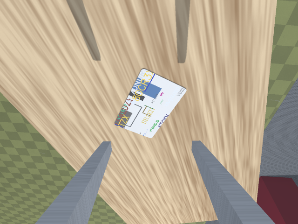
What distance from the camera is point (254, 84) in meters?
0.185

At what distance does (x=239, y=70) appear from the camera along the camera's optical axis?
176 mm

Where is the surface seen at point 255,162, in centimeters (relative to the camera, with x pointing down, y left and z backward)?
(7.6, -16.0, -26.4)

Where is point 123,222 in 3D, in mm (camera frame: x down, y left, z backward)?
(262, 60, -417)

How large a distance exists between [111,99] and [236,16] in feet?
0.470

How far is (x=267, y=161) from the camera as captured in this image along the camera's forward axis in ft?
5.430

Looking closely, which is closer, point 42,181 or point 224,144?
point 224,144

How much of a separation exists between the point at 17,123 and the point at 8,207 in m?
0.278

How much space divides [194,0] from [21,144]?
284 mm

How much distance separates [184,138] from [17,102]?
0.688 ft

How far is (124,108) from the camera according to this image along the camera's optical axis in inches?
8.21

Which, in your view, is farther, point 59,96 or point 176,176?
point 176,176

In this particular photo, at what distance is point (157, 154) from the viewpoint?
260mm

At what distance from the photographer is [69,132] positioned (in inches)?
9.30

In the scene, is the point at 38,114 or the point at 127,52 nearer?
the point at 127,52

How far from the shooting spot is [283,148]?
5.038 ft

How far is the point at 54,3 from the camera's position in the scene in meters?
0.145
